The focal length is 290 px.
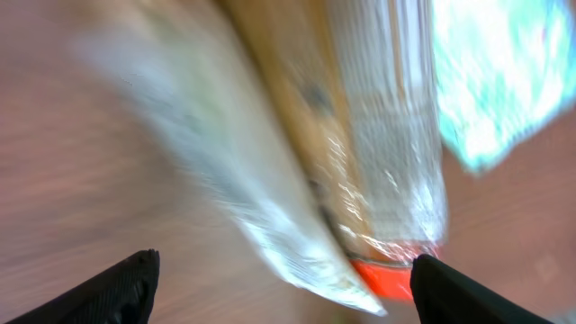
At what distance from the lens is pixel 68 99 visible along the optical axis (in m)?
0.141

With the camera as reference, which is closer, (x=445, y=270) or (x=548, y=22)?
(x=445, y=270)

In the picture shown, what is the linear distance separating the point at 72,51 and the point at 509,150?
26.8 cm

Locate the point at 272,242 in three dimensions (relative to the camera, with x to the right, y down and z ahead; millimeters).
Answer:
(-7, 42, 151)

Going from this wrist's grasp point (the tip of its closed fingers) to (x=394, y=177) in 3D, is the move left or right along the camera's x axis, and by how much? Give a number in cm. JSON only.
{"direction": "right", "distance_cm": 4.9}

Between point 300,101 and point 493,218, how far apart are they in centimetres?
21.4

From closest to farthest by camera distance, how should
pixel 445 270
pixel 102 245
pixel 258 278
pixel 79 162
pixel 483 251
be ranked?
1. pixel 445 270
2. pixel 79 162
3. pixel 102 245
4. pixel 258 278
5. pixel 483 251

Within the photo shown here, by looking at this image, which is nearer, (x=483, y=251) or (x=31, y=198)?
(x=31, y=198)

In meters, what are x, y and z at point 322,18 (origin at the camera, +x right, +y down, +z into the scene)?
(0.012, -0.047, 0.097)

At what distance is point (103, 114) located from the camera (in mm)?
148

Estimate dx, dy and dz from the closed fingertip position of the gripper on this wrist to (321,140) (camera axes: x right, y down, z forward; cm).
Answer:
(1.6, -4.3, 3.0)

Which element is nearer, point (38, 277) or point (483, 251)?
point (38, 277)

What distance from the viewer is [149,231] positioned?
0.188 meters

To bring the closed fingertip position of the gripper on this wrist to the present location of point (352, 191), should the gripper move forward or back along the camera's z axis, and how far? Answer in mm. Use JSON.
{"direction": "forward", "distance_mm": 43}

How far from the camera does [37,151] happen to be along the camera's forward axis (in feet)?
0.498

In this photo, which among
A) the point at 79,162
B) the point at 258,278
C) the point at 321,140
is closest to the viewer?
the point at 321,140

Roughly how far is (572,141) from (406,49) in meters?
0.195

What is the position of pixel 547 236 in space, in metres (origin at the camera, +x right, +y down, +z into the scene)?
(0.234, 0.067, 0.258)

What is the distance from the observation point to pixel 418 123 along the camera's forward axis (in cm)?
11.7

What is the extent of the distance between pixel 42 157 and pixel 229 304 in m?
0.167

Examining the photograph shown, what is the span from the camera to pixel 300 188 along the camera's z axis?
0.138 m

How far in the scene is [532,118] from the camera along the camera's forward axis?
0.488ft

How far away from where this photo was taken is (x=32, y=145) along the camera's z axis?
150mm

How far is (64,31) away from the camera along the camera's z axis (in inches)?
5.02

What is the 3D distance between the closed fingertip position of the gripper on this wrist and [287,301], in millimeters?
173

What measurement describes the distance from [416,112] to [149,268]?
0.363 ft

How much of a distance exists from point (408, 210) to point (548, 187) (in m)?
0.169
